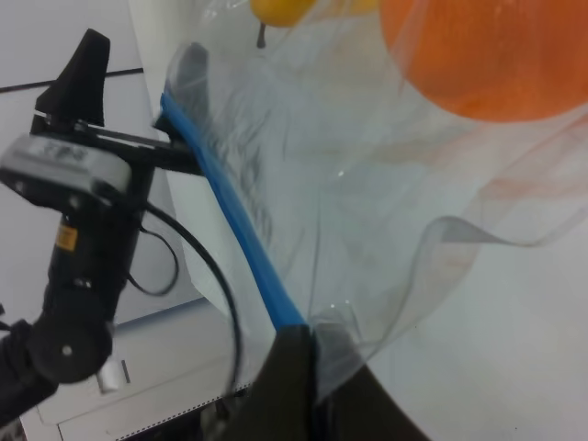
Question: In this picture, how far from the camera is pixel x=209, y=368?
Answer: about 1.553 metres

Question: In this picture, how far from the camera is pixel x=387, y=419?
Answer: about 0.083 metres

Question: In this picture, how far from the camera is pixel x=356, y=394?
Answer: about 0.089 metres

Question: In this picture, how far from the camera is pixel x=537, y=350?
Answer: about 0.293 metres

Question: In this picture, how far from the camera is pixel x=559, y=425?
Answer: about 0.294 metres

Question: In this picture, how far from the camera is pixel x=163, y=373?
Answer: about 1.491 metres

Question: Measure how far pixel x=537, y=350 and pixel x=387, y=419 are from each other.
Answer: about 0.240 metres

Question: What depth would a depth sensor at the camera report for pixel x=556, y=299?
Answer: about 0.275 metres

